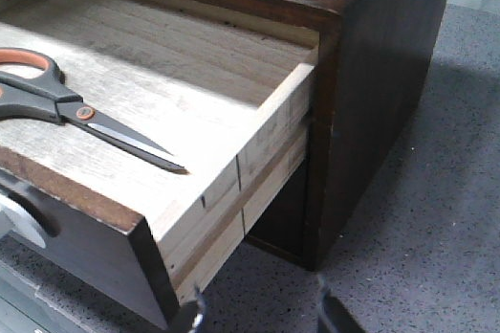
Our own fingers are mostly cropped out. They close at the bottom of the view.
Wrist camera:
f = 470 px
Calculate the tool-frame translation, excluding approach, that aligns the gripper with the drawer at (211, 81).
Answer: left by 1.2 inches, up by 1.5 inches
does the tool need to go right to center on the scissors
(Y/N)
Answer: N
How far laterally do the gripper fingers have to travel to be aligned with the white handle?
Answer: left by 4.3 inches
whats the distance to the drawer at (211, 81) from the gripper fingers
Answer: 9.5 inches
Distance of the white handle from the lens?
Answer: 7.9 inches
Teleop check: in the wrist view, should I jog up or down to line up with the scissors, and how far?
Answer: up by 1.1 inches
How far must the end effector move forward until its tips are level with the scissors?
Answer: 8.4 inches
